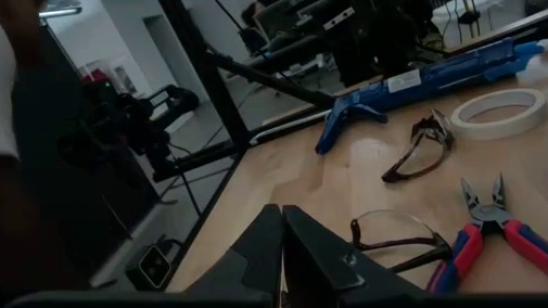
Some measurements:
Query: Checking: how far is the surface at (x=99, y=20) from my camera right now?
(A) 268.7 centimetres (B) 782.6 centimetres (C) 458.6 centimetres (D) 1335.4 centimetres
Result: (C) 458.6 centimetres
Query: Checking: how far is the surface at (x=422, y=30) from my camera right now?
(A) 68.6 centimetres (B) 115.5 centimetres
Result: (A) 68.6 centimetres
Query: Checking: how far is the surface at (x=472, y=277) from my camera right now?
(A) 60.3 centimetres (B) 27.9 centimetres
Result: (B) 27.9 centimetres
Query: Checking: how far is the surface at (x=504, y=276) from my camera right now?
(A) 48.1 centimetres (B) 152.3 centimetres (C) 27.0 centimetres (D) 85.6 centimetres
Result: (C) 27.0 centimetres
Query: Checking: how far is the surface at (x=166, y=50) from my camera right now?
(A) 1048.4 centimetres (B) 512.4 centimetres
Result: (B) 512.4 centimetres
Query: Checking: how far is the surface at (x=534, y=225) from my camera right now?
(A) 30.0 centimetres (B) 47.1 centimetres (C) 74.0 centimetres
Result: (A) 30.0 centimetres
